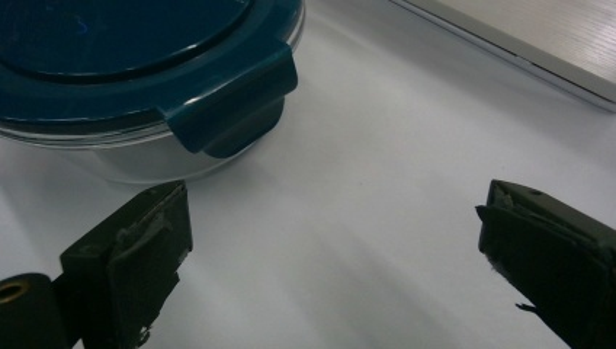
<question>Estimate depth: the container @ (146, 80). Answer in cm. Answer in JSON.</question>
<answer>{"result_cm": 10.7}</answer>
